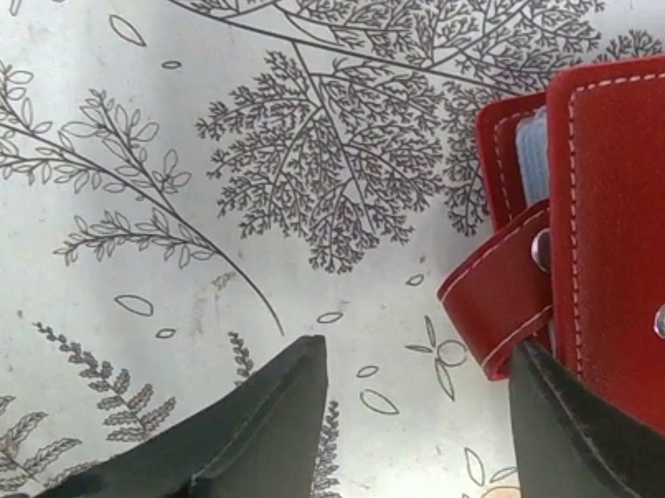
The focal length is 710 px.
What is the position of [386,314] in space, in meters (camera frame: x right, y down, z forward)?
(0.013, 0.015, 0.163)

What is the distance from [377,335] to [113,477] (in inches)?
3.55

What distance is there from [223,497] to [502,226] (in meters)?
0.096

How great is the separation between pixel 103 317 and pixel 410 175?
7.6cm

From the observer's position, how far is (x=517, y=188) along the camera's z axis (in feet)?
0.489

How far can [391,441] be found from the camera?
0.551ft

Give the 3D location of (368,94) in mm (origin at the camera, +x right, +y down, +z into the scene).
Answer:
(8, -34, 156)

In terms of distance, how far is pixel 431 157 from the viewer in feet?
0.514

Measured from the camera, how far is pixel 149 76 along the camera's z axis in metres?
0.159

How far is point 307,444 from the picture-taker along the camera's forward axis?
5.15 inches

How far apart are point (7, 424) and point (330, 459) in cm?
7.5

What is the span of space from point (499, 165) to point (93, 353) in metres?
0.101

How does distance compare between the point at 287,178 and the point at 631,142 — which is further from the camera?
the point at 287,178

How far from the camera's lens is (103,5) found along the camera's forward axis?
157 millimetres

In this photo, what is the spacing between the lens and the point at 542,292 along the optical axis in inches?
5.53

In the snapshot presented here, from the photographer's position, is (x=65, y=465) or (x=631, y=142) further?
(x=65, y=465)

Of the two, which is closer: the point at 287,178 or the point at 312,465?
the point at 312,465

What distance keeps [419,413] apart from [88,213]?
0.286 feet

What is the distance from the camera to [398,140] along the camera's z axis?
0.157 metres

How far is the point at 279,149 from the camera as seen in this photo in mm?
159

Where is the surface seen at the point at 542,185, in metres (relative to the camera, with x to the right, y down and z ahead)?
(0.044, -0.013, 0.143)
